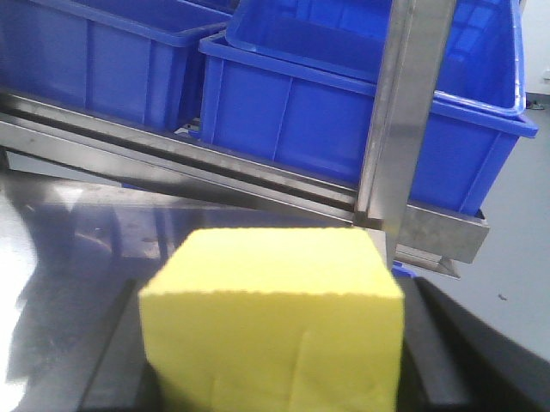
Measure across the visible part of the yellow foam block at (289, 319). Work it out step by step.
Actual size ≈ 4.9 cm
Edges: (141, 319), (403, 319)
Apparent size = 403 - 141 = 262 px
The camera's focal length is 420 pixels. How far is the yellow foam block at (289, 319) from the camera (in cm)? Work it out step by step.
Distance = focal length · actual size / apparent size = 420 · 4.9 / 262 = 7.9 cm
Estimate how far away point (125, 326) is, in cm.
9.3
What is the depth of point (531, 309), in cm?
166.0
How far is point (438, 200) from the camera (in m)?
0.643
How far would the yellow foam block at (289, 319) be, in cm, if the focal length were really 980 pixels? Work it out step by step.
Distance = focal length · actual size / apparent size = 980 · 4.9 / 262 = 18.3 cm
